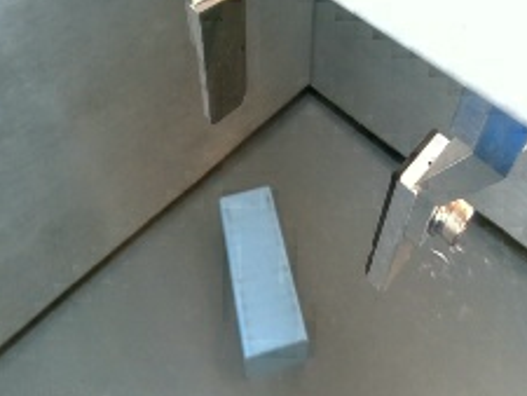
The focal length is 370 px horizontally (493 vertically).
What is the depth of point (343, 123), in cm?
35.3
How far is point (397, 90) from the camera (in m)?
0.321
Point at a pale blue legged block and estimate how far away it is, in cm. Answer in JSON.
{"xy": [272, 331], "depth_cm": 22.6}
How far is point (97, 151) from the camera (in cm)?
27.0
